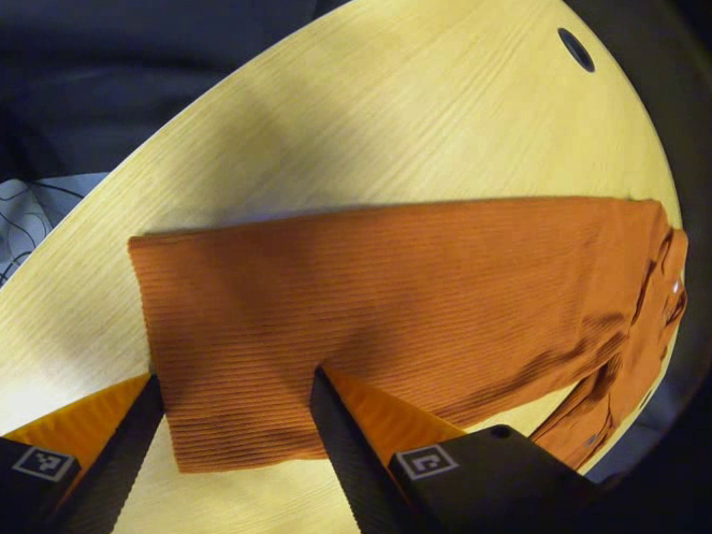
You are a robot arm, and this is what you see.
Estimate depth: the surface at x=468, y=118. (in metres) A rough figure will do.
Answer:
0.16
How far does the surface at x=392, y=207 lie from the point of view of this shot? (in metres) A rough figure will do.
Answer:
0.15
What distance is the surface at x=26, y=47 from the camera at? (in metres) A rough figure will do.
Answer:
0.26
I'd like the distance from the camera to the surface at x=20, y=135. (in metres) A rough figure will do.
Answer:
0.51
